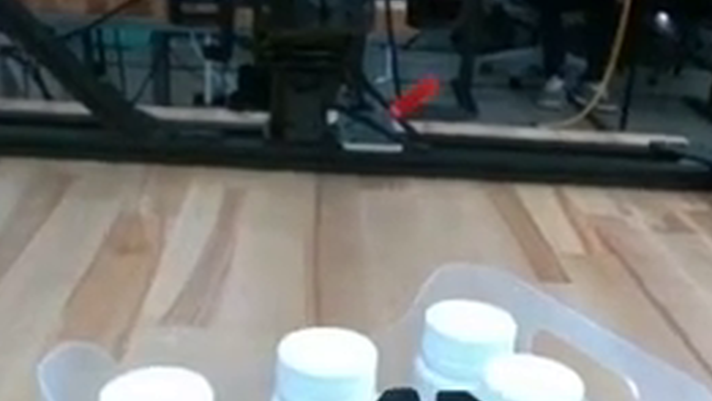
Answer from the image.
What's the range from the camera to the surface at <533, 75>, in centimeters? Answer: 427.1 centimeters
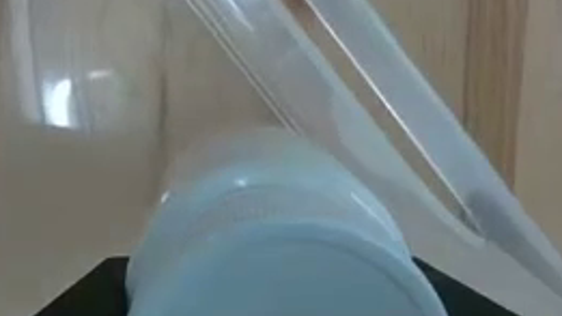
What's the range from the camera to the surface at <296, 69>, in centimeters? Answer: 15.4 centimeters
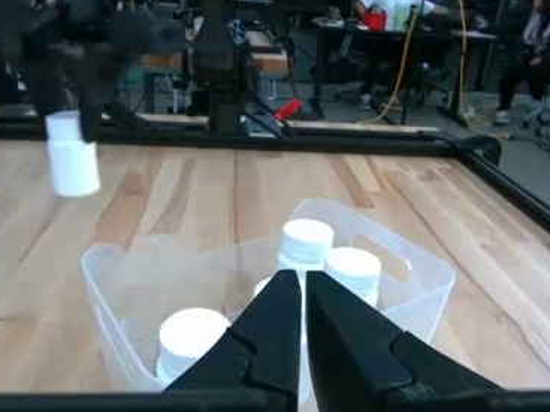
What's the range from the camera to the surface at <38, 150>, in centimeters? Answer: 68.9 centimeters
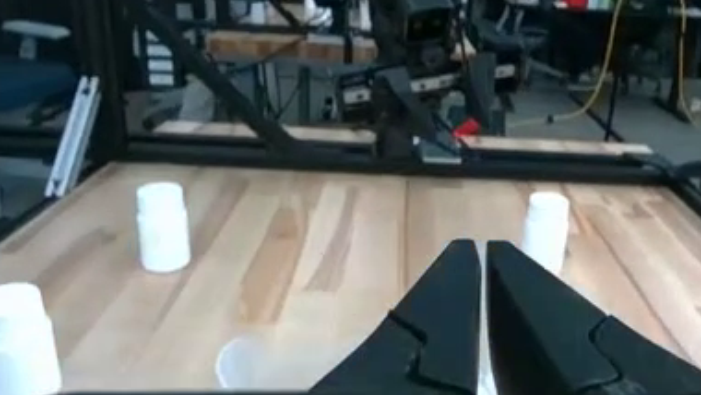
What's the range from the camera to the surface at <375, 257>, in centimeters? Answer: 58.4 centimeters
